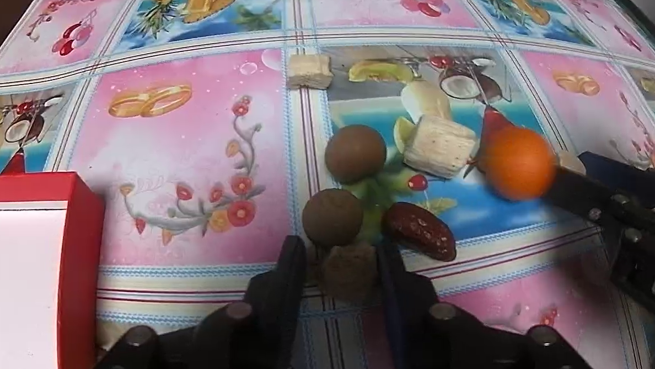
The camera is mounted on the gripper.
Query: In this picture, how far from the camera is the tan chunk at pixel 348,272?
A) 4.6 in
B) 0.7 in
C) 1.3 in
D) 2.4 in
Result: A
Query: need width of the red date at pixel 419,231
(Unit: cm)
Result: 1.6 cm
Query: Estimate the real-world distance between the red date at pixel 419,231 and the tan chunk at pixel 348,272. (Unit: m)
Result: 0.031 m
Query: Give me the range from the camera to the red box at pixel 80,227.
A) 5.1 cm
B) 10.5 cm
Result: B
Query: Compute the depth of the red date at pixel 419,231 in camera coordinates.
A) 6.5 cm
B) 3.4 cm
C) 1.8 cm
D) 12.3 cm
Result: D
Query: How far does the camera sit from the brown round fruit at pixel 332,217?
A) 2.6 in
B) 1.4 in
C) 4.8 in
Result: C
